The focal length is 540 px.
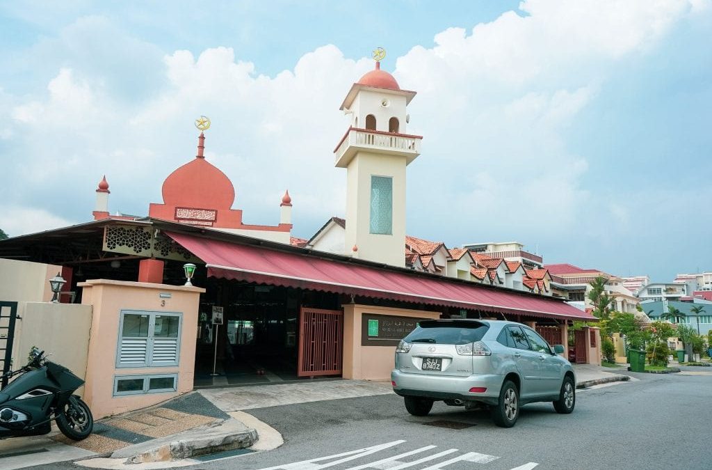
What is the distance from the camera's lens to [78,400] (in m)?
7.37

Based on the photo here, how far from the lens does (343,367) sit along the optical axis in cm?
1399

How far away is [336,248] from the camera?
101 feet

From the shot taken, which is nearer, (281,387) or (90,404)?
(90,404)

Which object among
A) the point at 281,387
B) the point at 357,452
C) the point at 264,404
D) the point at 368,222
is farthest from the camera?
the point at 368,222

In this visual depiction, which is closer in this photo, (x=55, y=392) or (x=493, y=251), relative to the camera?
(x=55, y=392)

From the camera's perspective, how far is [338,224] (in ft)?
102

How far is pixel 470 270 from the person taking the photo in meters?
35.9

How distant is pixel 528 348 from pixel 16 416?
24.4 ft

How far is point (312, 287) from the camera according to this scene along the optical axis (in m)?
12.0

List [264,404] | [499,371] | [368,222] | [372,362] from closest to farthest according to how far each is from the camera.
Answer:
[499,371], [264,404], [372,362], [368,222]

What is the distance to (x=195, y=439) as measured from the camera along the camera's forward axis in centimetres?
663

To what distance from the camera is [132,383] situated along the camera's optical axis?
29.6 feet

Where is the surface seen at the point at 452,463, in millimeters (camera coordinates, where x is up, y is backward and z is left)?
(-2495, -5949, -1053)

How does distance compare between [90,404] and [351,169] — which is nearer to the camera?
[90,404]

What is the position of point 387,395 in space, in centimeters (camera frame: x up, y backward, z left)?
(-345, -1169, -68)

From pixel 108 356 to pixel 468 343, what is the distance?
5.73 meters

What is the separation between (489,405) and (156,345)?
566cm

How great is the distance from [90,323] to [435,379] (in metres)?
5.61

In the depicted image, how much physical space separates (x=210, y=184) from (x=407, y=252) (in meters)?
12.2

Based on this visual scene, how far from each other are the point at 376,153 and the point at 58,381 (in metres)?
19.2

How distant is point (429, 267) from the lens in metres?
31.3

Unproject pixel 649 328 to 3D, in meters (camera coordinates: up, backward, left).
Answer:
(-6.95, -40.56, -21.86)
